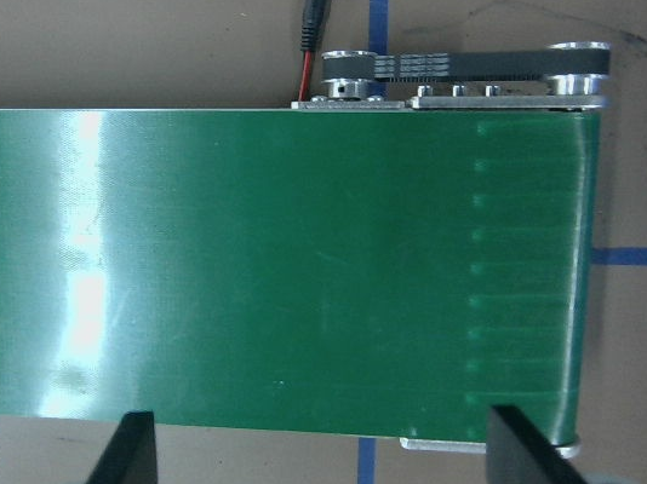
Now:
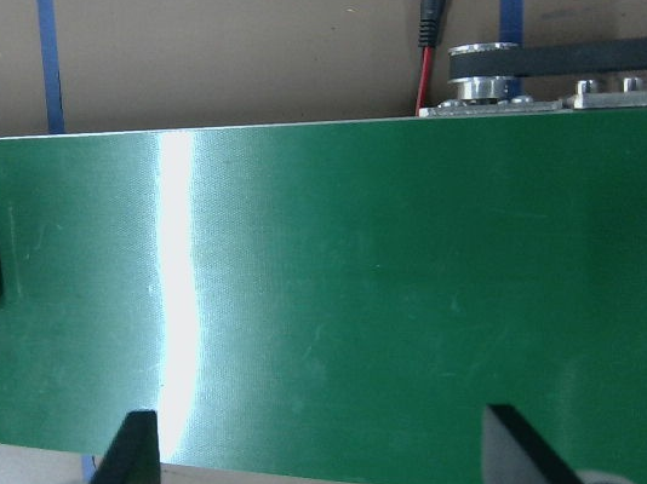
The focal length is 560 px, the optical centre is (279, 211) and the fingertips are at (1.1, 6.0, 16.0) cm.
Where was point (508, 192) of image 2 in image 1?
[363, 176]
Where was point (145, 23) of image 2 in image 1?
[54, 12]
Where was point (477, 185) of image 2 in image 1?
[339, 169]
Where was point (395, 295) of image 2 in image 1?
[269, 266]
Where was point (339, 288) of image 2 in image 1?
[223, 260]
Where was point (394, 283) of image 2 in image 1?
[269, 255]
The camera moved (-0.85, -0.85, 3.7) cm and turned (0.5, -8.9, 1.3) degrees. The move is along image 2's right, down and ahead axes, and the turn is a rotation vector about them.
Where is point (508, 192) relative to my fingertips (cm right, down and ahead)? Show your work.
Match in image 1: (363, 176)
Lens distortion: small
Without the rotation = (363, 176) rotated by (-0.5, 8.9, -1.3) degrees = (454, 177)
Parallax in x = 454 - 508 = -54 px
Pixels from centre = 454 - 279 = 175 px
Depth = (focal length * move right - pixels from centre * move ahead) / parallax = (560 * (-0.85) - 175 * 3.7) / (-54) = (-476 - 647.5) / (-54) = -1123.5 / (-54) = 20.8 cm
Right of the camera = (x - centre x) * depth / focal length = (508 - 279) * 20.8 / 560 = 8.5 cm
Down from the camera = (y - centre y) * depth / focal length = (192 - 211) * 20.8 / 560 = -0.7 cm
Offset = (right, down, depth) - fingertips = (8.5, -0.7, 20.8) - (1.1, 6.0, 16.0) = (7.4, -6.7, 4.8) cm
Between the fingers? no
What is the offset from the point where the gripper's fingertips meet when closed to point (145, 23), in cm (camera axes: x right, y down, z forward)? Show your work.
Match in image 1: (54, 12)
Lens distortion: small
Without the rotation = (54, 12) rotated by (-0.5, 8.9, -1.3) degrees = (146, 31)
Parallax in y = 31 - 23 = 8 px, too small to triangulate
Estimated depth ~ 30.1 cm
Right of the camera = (x - centre x) * depth / focal length = (145 - 279) * 30.1 / 560 = -7.2 cm
Down from the camera = (y - centre y) * depth / focal length = (23 - 211) * 30.1 / 560 = -10.1 cm
Offset = (right, down, depth) - fingertips = (-7.2, -10.1, 30.1) - (1.1, 6.0, 16.0) = (-8.3, -16.1, 14.1) cm
Between the fingers? no
